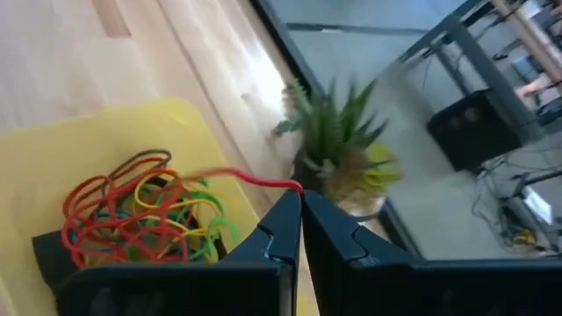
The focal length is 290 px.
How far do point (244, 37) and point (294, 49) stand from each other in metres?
0.07

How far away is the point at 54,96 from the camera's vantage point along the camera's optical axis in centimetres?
22.3

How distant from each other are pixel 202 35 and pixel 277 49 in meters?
0.11

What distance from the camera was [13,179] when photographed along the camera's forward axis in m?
0.19

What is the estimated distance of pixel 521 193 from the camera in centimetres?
248.9

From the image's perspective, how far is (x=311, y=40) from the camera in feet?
6.85

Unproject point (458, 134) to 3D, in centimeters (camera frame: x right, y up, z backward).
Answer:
(142.2, 17.0, -225.7)

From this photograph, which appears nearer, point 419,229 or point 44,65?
point 44,65

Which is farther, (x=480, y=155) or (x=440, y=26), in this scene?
(x=440, y=26)

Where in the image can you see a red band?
[250,179]

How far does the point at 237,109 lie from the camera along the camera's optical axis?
0.32m

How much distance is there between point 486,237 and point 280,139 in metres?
2.47

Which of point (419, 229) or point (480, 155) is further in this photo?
point (480, 155)

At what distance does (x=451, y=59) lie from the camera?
8.794 feet

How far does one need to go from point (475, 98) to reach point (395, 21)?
1480 mm

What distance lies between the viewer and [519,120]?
205.1cm

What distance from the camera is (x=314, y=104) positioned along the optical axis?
0.24 meters

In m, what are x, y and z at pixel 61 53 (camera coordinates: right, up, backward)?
(-0.186, 0.087, -0.240)
